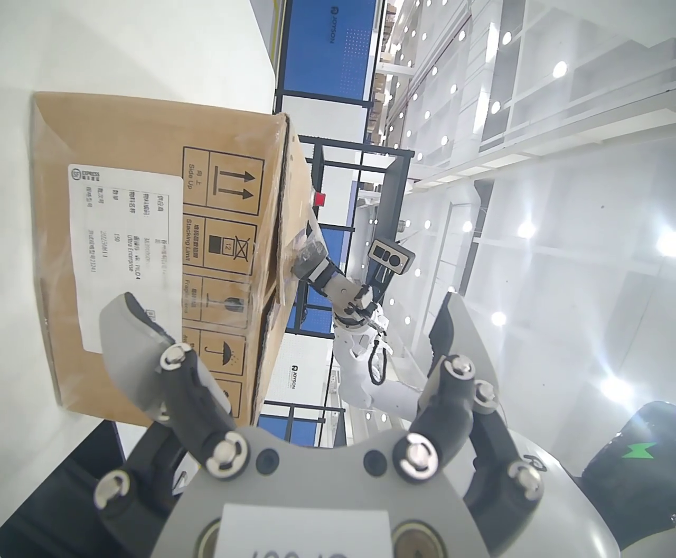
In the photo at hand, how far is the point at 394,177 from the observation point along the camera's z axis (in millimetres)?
1016

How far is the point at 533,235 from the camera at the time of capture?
3.94 m

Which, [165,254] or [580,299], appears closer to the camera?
[165,254]

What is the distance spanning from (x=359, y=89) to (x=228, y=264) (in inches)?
131.88

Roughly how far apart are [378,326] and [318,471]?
0.41 meters

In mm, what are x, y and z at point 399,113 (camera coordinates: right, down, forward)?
(1883, -4190, 6081)

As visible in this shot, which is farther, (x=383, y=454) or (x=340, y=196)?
(x=340, y=196)

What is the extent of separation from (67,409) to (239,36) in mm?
579

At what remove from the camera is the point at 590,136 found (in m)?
3.06

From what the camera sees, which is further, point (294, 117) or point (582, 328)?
point (582, 328)

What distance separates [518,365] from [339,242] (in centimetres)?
373.2

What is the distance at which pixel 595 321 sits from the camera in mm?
3192

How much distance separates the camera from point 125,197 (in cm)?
14.4

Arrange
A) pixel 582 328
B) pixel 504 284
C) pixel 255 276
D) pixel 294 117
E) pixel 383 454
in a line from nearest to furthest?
pixel 383 454, pixel 255 276, pixel 294 117, pixel 582 328, pixel 504 284

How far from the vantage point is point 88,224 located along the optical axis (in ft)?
0.50

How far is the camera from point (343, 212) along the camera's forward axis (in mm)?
3002

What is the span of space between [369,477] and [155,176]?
169mm

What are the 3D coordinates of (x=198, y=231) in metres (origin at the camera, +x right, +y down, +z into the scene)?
(-0.074, -0.031, 0.150)

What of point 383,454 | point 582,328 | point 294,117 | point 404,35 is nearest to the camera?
point 383,454

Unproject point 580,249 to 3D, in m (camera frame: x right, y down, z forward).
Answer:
(3.648, -0.480, 3.368)

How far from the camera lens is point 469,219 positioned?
16.747 ft

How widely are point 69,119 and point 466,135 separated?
20.062ft

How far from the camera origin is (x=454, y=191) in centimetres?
544.8
